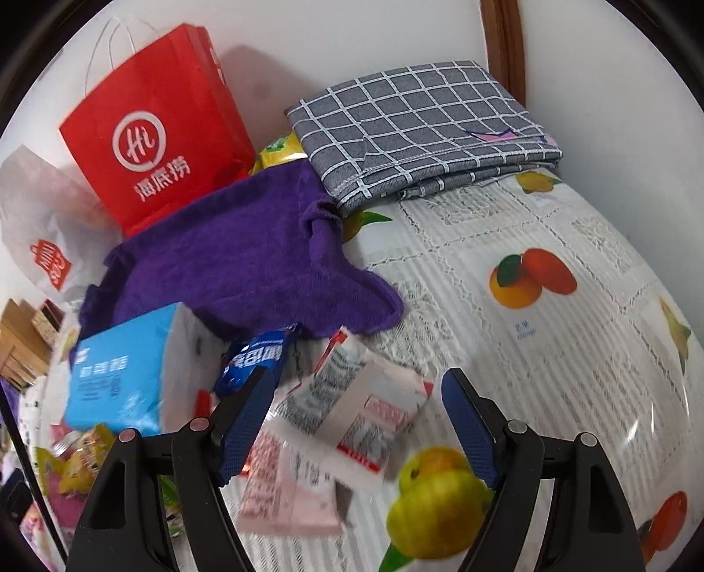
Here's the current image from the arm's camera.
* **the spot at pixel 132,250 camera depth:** 30 cm
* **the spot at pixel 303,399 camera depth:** 13 cm
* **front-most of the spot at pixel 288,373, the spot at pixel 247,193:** the spot at pixel 288,373
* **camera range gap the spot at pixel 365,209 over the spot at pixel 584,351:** 12 cm
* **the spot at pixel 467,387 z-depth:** 9 cm
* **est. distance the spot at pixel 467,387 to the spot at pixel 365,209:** 20 cm
